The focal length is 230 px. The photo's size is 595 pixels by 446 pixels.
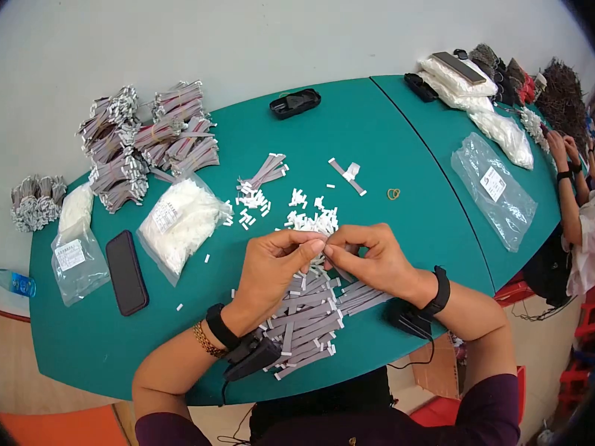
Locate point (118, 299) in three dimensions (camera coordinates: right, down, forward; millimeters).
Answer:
(-330, 148, 312)

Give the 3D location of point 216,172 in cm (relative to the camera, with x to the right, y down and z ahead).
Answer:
(-15.2, -9.6, 40.3)

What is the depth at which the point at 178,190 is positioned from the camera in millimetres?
370

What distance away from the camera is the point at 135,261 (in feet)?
1.11

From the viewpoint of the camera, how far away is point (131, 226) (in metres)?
0.37

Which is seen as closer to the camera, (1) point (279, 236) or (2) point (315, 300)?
(1) point (279, 236)

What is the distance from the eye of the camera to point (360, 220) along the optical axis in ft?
1.20

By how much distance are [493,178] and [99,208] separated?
93.1 centimetres

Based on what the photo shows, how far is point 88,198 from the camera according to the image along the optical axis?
38.6 centimetres

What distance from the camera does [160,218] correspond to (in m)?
0.33

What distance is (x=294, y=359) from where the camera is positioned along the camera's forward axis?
0.28 metres

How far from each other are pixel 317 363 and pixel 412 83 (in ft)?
2.19

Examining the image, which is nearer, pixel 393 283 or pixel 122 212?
pixel 393 283

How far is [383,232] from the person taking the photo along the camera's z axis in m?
0.24

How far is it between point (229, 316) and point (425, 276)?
23.7 centimetres

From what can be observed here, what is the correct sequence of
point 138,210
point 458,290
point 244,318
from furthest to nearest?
point 138,210 → point 458,290 → point 244,318

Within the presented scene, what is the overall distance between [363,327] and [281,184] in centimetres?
26.7

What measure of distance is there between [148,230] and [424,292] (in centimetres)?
43.2

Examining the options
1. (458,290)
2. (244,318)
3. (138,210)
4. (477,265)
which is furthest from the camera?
(138,210)

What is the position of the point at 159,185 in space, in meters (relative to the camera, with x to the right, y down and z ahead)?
(-0.284, -0.078, 0.407)

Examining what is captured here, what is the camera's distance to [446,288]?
0.800 feet

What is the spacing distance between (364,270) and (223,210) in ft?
0.82

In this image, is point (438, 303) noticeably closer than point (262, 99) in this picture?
Yes
